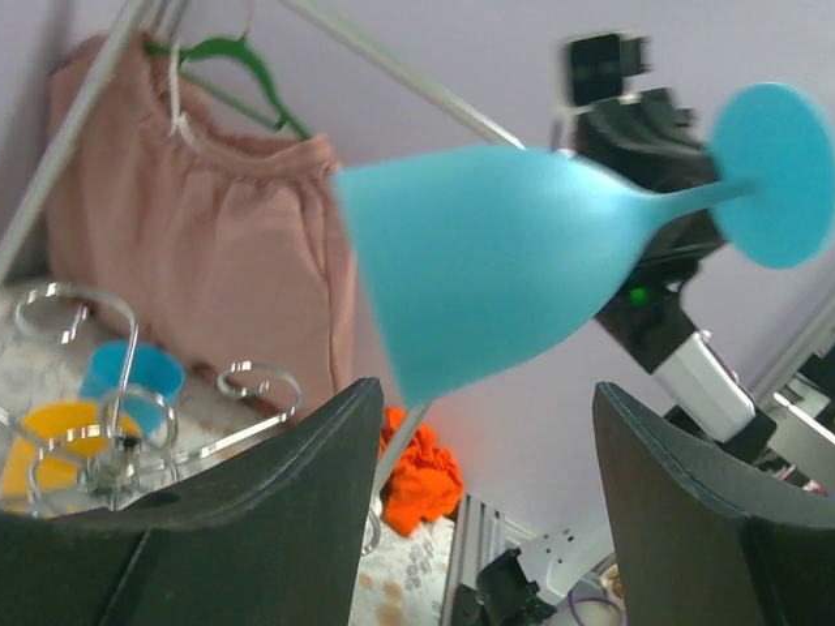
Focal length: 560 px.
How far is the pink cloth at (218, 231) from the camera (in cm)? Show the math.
Actual span ≈ 38.7 cm
Opposite edges: (75, 151), (354, 307)
Apparent span = √((354 − 75)² + (307 − 151)²) = 320 px
Depth = focal length × actual span ÷ apparent span = 560 × 38.7 ÷ 320 = 67.7 cm
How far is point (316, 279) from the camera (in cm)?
65.2
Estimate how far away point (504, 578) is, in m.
0.641
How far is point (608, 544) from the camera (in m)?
0.619
